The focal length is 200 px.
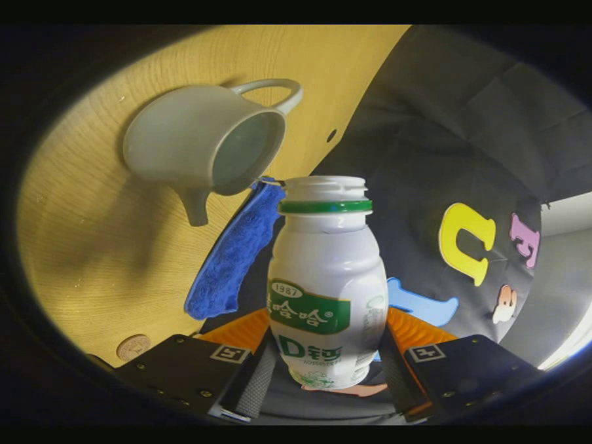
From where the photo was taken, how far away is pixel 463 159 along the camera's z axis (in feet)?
1.598

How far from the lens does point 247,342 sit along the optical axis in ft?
0.272

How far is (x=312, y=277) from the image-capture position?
76mm

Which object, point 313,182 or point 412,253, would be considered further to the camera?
point 412,253

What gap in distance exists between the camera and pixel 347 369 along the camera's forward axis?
3.21 inches

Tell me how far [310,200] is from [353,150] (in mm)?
605

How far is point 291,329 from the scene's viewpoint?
0.274 ft

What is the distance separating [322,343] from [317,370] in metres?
0.033

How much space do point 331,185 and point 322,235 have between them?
24 mm

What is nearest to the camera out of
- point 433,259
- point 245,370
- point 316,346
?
point 245,370

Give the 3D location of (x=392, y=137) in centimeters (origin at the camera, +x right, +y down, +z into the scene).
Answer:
(31.4, -33.6, 55.1)

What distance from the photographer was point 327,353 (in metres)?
0.078

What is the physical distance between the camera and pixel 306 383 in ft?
0.294

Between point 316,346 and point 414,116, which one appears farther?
point 414,116

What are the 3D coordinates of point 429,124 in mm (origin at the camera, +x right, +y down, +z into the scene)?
(461, -424, 489)

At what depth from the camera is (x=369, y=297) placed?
0.255 ft

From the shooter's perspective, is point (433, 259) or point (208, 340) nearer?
point (208, 340)

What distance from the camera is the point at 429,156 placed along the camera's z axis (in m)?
0.526

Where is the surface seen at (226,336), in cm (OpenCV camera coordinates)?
(-4.1, 7.1, 8.7)

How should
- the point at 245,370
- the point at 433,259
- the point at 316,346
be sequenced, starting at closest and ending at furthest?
1. the point at 245,370
2. the point at 316,346
3. the point at 433,259

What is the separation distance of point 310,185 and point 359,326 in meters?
0.076

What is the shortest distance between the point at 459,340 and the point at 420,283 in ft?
1.844
